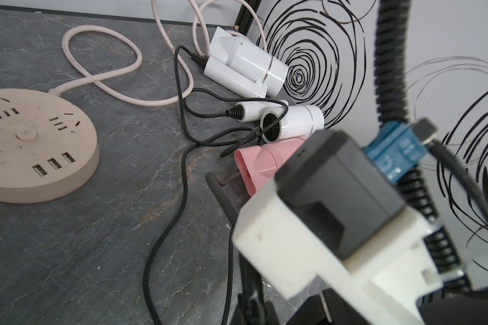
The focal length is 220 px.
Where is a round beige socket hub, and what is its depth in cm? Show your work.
Location: (22, 149)
Endpoints: (22, 89), (22, 202)
Size in the image = 202 - 89 = 113 px
Real size ~ 11.1 cm
Distance = focal length * real size / size in the image = 220 * 11.1 / 113 = 21.6 cm
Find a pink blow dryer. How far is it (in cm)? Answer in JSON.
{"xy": [258, 160], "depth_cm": 30.9}
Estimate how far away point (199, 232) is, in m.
0.272
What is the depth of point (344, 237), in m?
0.061
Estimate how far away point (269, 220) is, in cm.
6.1
